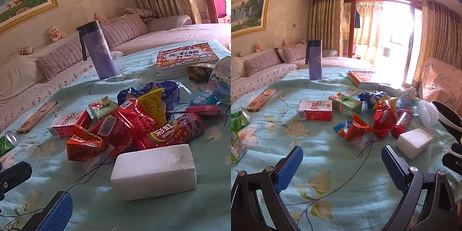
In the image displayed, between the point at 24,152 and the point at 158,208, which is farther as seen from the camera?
the point at 24,152

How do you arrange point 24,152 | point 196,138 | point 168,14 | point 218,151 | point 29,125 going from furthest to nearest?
1. point 168,14
2. point 29,125
3. point 24,152
4. point 196,138
5. point 218,151

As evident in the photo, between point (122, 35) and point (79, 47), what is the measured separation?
1.761 ft

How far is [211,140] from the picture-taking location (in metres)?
0.224

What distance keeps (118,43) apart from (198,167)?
7.338 feet

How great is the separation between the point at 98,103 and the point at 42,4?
8.121 feet

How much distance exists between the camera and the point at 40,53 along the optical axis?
2163 mm

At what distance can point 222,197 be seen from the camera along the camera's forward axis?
0.147 m

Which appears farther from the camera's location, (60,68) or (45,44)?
(45,44)

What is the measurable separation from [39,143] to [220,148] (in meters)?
0.371

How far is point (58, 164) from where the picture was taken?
1.027ft

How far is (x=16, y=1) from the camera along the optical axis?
193.1 centimetres

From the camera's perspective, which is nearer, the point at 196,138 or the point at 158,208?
the point at 158,208

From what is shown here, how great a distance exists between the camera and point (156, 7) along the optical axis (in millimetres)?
2568

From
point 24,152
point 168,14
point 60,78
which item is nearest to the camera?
point 24,152

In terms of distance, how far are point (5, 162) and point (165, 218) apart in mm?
408

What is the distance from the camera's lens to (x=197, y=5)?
212.7cm

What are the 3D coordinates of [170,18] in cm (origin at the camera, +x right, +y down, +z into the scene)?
(68.7, -136.4, 232.2)

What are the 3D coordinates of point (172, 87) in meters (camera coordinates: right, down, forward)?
(0.098, -0.050, 0.320)

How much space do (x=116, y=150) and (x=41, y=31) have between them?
2514 millimetres

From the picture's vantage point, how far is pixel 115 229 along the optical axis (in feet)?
0.552

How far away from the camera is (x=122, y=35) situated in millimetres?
2256

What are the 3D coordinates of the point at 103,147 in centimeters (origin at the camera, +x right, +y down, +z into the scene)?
(-1.8, 4.6, 27.3)
